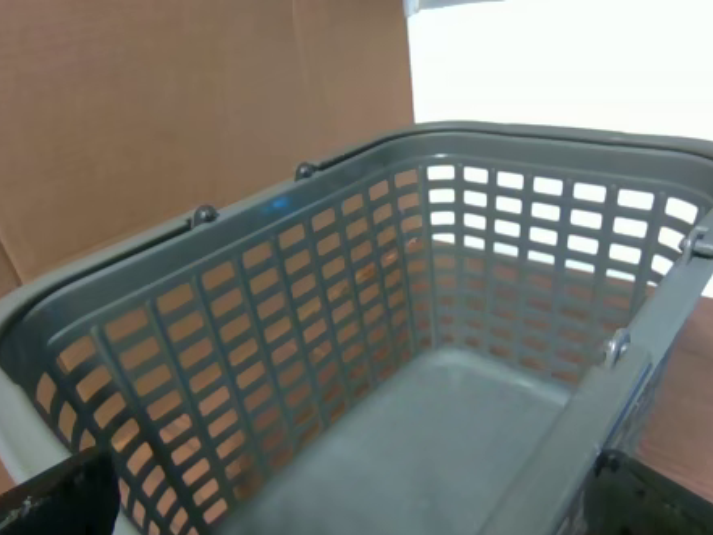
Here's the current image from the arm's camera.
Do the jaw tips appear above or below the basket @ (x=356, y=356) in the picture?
below

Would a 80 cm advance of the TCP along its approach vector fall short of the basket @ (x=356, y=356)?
no

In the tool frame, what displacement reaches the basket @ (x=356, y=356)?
0.8 cm right, 21.4 cm down, 36.6 cm forward

